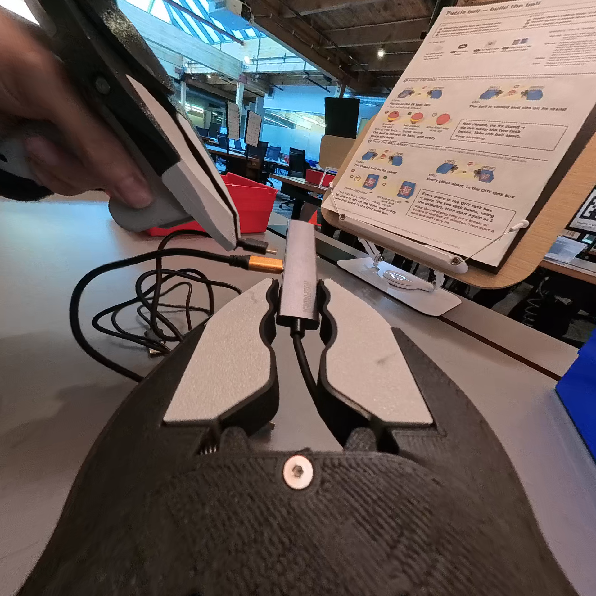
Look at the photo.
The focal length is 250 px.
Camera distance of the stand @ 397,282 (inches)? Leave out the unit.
19
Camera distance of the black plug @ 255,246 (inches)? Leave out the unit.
7
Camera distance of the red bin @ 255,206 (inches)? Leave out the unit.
22
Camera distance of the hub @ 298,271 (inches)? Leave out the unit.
6
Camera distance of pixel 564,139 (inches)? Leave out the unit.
12
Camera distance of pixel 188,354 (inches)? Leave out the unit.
3
